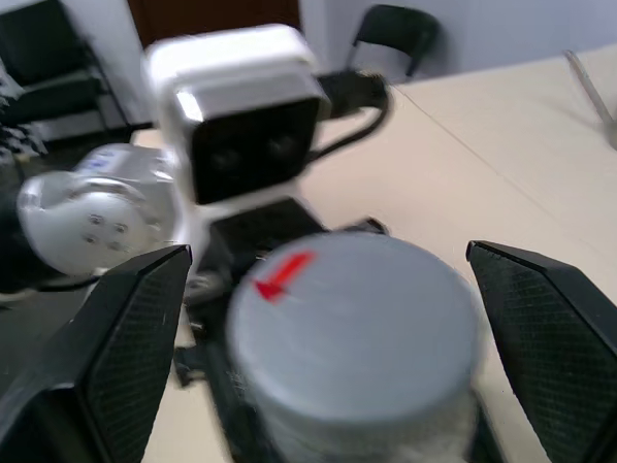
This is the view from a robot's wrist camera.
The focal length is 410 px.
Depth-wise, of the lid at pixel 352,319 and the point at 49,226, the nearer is the lid at pixel 352,319.
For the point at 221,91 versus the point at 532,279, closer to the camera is the point at 532,279.
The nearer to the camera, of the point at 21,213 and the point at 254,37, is the point at 254,37.
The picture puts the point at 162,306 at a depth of 8 centimeters.
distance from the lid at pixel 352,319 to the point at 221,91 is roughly 7 centimeters
